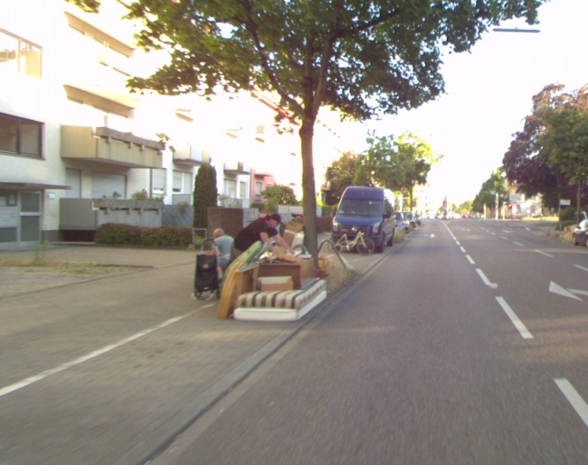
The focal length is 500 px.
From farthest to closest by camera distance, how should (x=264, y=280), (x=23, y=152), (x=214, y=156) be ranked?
(x=214, y=156), (x=23, y=152), (x=264, y=280)

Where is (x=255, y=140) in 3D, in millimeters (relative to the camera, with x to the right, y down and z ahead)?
(-2380, -7194, 41538)

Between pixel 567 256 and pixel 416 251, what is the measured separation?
6.11 metres

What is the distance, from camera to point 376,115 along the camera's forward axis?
1256 centimetres

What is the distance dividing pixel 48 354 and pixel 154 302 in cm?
320

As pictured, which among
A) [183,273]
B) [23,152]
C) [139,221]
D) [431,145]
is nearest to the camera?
[183,273]

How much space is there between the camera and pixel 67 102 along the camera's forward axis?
885 inches

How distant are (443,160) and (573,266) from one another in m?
41.4

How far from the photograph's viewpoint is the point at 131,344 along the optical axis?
23.2 ft

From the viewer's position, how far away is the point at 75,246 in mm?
21163

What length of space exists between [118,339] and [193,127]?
26.1 m

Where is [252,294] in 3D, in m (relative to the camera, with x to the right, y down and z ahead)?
(-0.51, 0.96, 8.40)

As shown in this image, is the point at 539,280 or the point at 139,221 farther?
the point at 139,221

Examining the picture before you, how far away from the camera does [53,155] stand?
21.8m

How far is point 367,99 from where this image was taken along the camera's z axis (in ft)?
45.0

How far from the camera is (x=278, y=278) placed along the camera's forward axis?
27.8 ft

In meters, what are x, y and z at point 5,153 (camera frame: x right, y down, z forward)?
(-8.99, -2.68, 20.00)

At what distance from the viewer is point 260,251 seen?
372 inches

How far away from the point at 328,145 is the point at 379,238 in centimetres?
4868

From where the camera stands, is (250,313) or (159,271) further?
(159,271)

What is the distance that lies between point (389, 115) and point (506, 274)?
200 inches

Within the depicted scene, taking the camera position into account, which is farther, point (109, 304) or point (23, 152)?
point (23, 152)

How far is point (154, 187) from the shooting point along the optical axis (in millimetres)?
28463
